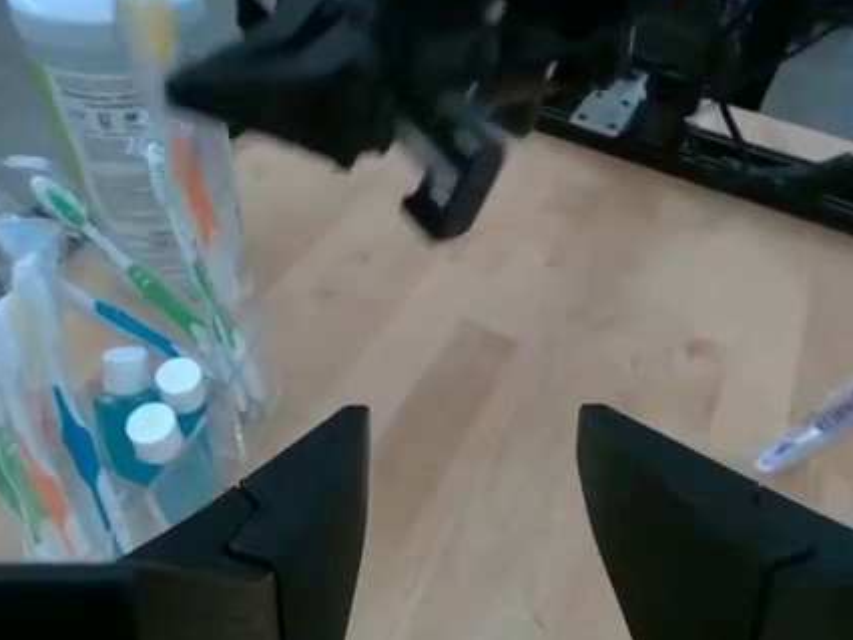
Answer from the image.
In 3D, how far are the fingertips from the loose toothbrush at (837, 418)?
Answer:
443 millimetres
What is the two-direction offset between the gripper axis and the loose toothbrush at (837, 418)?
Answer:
right 283 millimetres, down 164 millimetres
